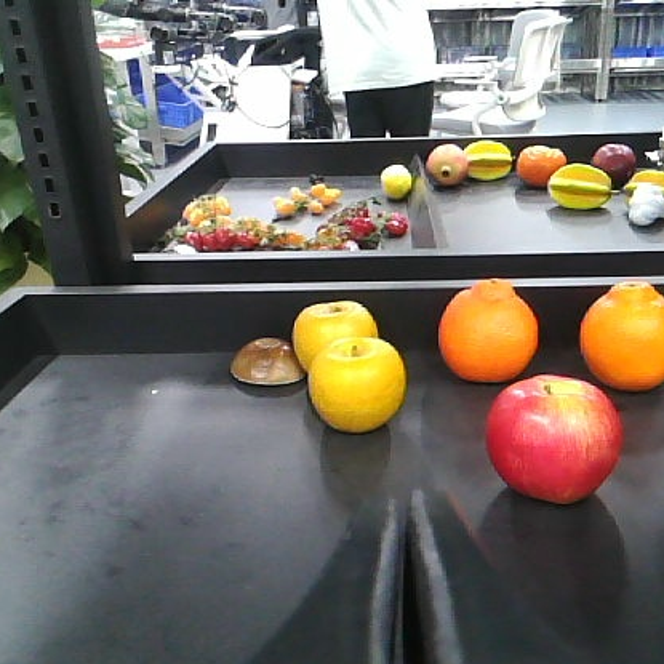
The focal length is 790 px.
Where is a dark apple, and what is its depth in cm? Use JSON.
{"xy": [554, 431], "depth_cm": 53.9}
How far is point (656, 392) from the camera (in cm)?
73.3
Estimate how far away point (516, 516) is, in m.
0.566
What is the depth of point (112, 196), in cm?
83.7
